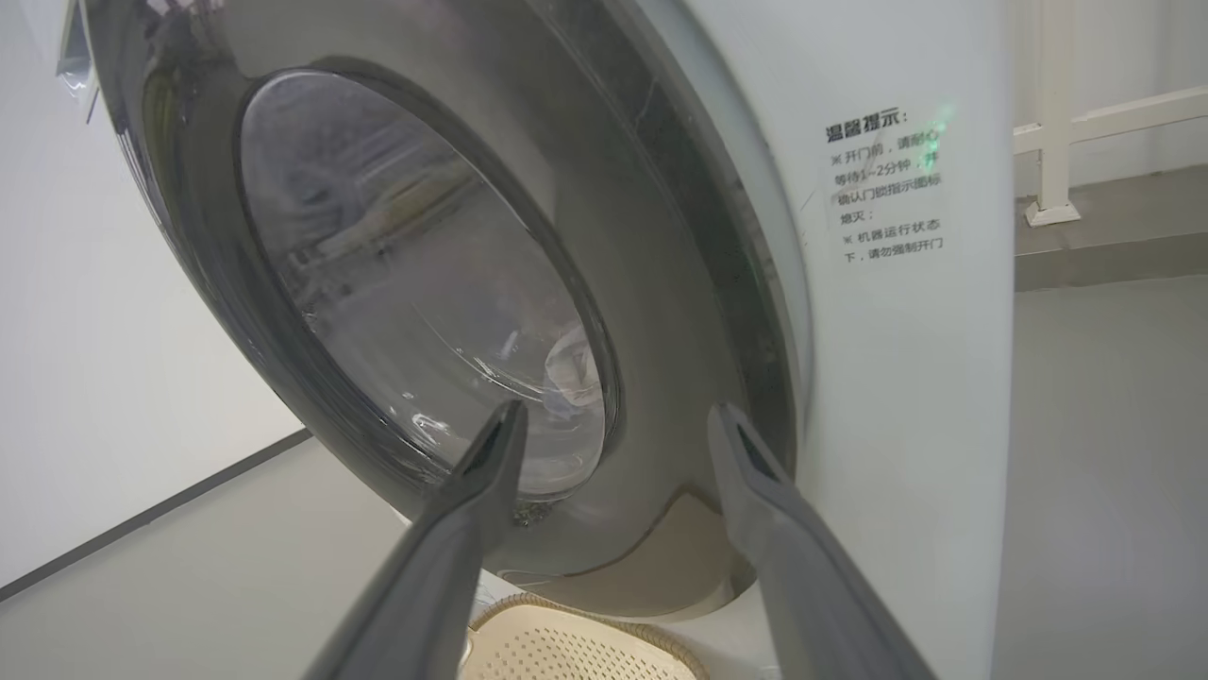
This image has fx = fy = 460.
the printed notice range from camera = 12.0 cm.
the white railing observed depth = 63.4 cm.
